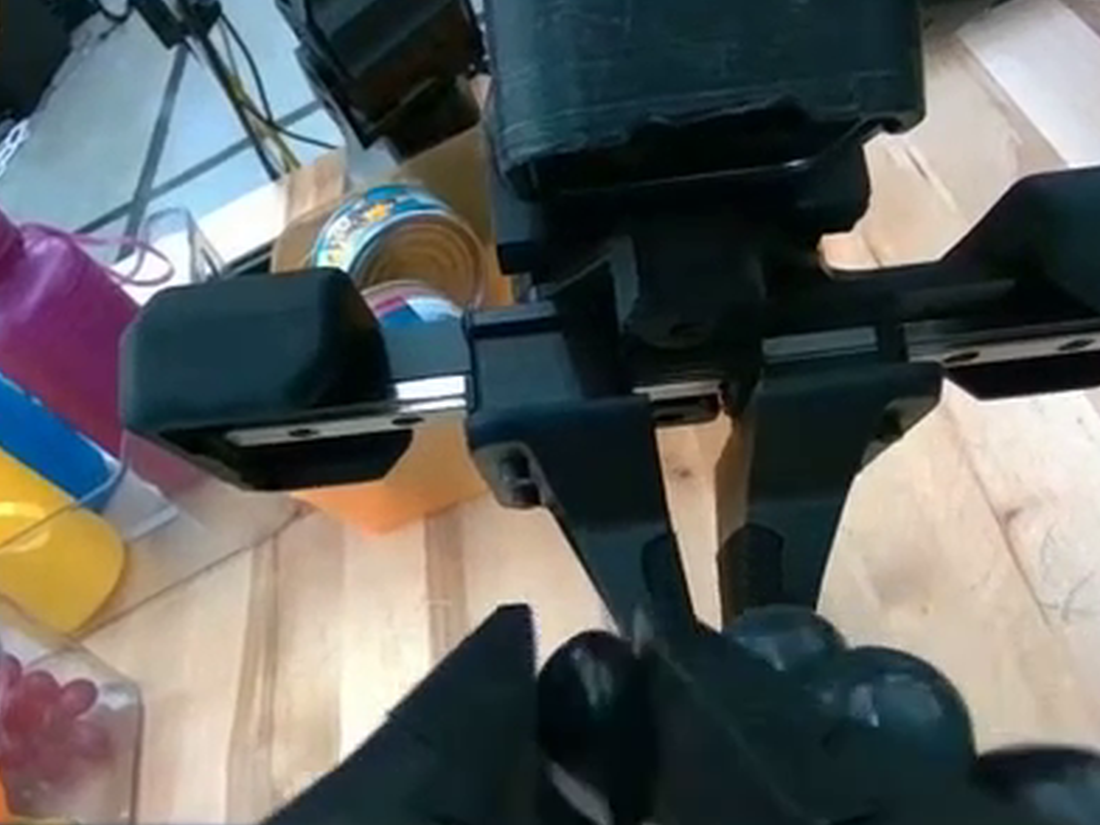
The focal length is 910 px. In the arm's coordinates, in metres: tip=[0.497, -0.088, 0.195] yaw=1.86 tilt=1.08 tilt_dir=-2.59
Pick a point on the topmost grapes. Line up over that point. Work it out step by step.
Topmost grapes: at (599, 708)
Spot straight below the gripper: (588, 636)
Gap right in the image ~ 0.001 m
Gap up in the image ~ -0.010 m
Image right, in the arm's axes = (cos(yaw), sin(yaw)) = (cos(1.86), sin(1.86)) = (-0.285, 0.958)
Image up, in the arm's axes = (-sin(yaw), cos(yaw)) = (-0.958, -0.285)
Move = gap right * image right + gap up * image up = 0.001 * (-0.285, 0.958) + (-0.010) * (-0.958, -0.285) = (0.009, 0.004) m
New position = tip + move = (0.497, -0.088) + (0.009, 0.004) = (0.506, -0.084) m
Length of the move = sqrt(0.009**2 + 0.004**2) = 0.010 m
Lined up before moving (within 0.02 m)? 0.010 < 0.02, so yes
